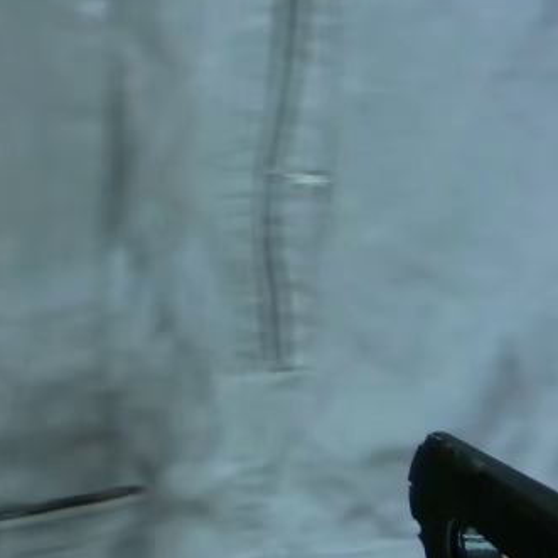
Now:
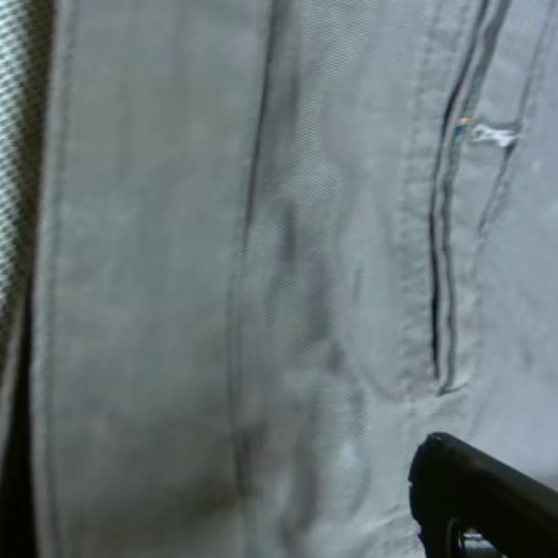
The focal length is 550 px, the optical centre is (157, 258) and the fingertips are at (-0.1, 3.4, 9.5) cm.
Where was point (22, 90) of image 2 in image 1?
out of view
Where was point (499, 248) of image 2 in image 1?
[328, 264]
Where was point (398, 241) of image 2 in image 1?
[227, 258]
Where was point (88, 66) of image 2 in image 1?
out of view
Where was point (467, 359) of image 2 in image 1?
[303, 347]
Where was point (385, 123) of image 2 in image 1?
[208, 175]
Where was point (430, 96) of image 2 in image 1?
[245, 156]
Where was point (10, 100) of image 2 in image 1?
out of view
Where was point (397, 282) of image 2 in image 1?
[227, 287]
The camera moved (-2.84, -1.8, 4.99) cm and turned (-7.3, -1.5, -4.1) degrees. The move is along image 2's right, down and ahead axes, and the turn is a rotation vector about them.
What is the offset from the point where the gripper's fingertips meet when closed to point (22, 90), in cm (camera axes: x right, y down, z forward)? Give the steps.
In image 1: out of view, so can't triangulate
Depth by eye ≈ 9.8 cm
Right of the camera = (x - centre x) × depth / focal length = (22 - 157) × 9.8 / 550 = -2.4 cm
Down from the camera = (y - centre y) × depth / focal length = (90 - 258) × 9.8 / 550 = -3.0 cm
Offset = (right, down, depth) - fingertips = (-2.4, -3.0, 9.8) - (-0.1, 3.4, 9.5) = (-2.3, -6.4, 0.3) cm
Between the fingers? no
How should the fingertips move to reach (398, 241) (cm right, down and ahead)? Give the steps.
In image 1: (227, 258)
Lens distortion: small
Without the rotation = (227, 258) rotated by (7.3, 1.5, 4.1) degrees = (245, 193)
Parallax in x = 245 - 398 = -153 px
Pixels from centre = 245 - 157 = 88 px
Depth = (focal length × move right - pixels from centre × move ahead) / parallax = (550 × (-2.84) - 88 × 4.99) / (-153) = (-1562 - 439.12) / (-153) = -2001.12 / (-153) = 13.1 cm
Right of the camera = (x - centre x) × depth / focal length = (398 - 157) × 13.1 / 550 = 5.7 cm
Down from the camera = (y - centre y) × depth / focal length = (241 - 258) × 13.1 / 550 = -0.4 cm
Offset = (right, down, depth) - fingertips = (5.7, -0.4, 13.1) - (-0.1, 3.4, 9.5) = (5.8, -3.8, 3.6) cm
Between the fingers? no
